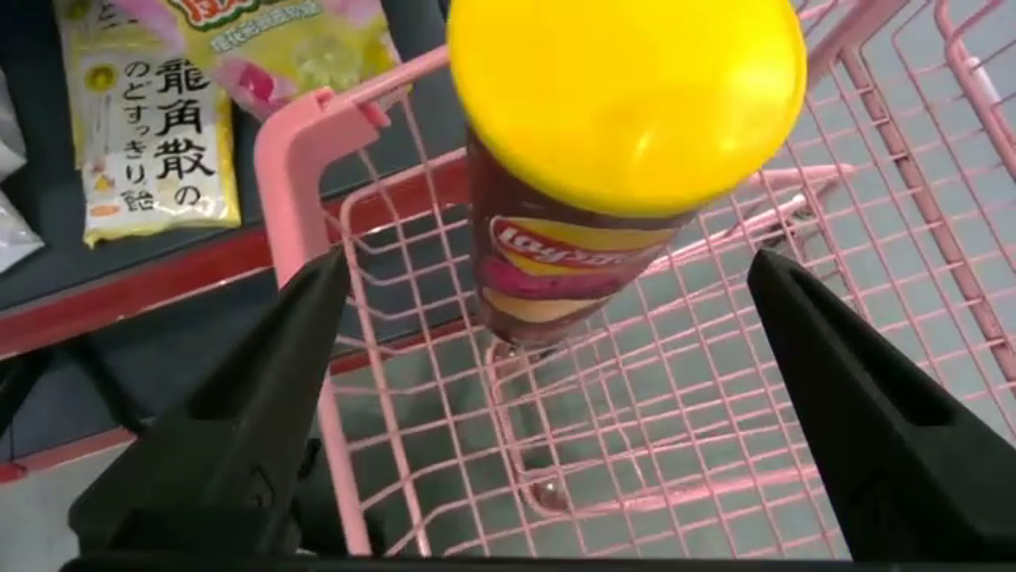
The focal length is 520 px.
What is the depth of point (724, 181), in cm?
9.5
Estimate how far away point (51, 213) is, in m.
0.444
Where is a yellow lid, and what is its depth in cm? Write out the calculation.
Pixel: (632, 96)
Edges: (465, 108), (799, 108)
Apparent size = 799 − 465 = 334 px
Physical size ≈ 6.2 cm
Distance from the camera = focal length × physical size / apparent size = 520 × 6.2 / 334 = 9.7 cm
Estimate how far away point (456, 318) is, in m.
0.795
